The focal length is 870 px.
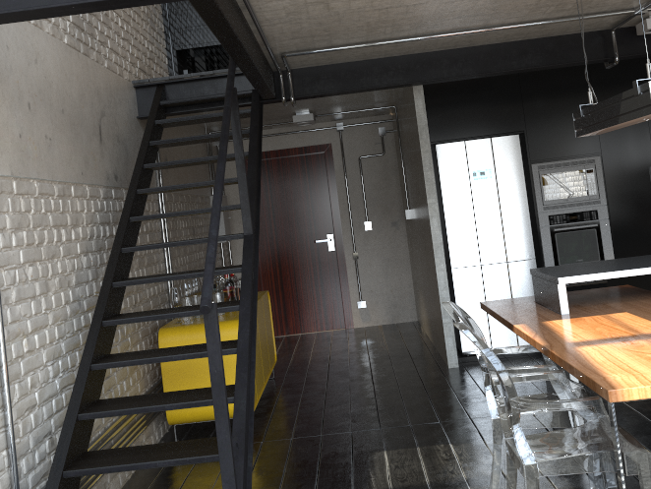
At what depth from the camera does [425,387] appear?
6.76 meters

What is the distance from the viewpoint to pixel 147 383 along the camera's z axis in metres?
5.81

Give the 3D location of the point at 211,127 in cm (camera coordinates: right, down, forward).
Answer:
(-125, -129, 947)

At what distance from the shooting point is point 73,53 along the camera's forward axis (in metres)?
4.85

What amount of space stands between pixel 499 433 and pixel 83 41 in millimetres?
3248

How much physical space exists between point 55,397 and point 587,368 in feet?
7.81

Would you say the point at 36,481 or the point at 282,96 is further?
the point at 282,96

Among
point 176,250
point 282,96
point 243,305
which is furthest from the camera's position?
point 176,250

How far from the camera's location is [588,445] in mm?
3238

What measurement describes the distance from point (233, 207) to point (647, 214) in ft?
13.5

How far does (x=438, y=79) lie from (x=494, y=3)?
4.39 feet

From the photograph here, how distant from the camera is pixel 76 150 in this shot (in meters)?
4.74

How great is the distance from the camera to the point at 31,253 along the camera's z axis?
394 cm

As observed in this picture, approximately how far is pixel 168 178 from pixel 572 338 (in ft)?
13.9

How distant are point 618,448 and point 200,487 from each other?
2.62 metres

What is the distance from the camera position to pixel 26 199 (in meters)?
3.93

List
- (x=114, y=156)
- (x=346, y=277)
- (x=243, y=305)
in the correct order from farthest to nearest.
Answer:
(x=346, y=277), (x=114, y=156), (x=243, y=305)

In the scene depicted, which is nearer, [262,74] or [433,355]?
[262,74]

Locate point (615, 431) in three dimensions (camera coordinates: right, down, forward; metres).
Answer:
(0.95, 0.61, 2.94)

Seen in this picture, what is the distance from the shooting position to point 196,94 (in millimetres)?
6315

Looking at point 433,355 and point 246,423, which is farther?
point 433,355

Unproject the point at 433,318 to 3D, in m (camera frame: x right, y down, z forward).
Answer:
(1.00, 0.68, 8.25)

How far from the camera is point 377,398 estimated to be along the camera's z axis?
258 inches
